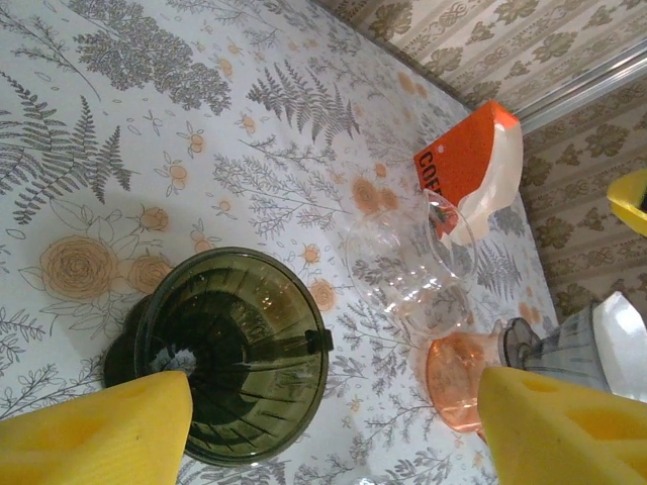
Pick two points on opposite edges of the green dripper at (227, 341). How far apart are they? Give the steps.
Physical size ≈ 10.4 cm
Edges: (178, 266), (292, 442)
Apparent size = sqrt((292 - 178)^2 + (442 - 266)^2) = 210 px
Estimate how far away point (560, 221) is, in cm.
78.8
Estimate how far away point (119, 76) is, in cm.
28.9
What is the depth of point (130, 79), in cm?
29.5
